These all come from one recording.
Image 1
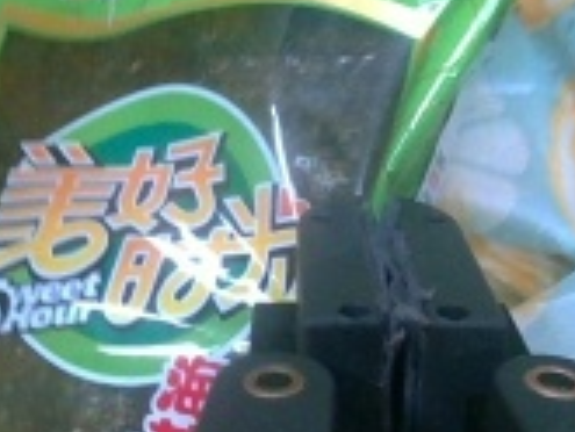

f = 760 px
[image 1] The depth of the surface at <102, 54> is 0.126 meters.
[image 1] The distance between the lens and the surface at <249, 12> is 0.125 meters.
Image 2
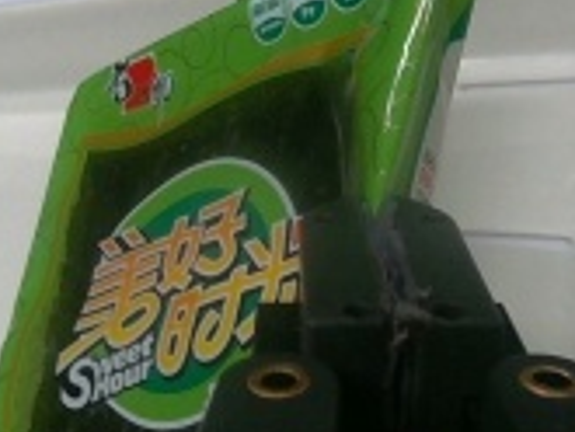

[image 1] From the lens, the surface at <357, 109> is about 0.115 meters away.
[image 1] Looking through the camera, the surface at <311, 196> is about 0.114 meters away.
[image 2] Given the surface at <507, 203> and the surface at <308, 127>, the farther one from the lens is the surface at <507, 203>.
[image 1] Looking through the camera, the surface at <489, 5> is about 0.109 meters away.
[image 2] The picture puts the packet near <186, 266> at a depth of 0.127 meters.
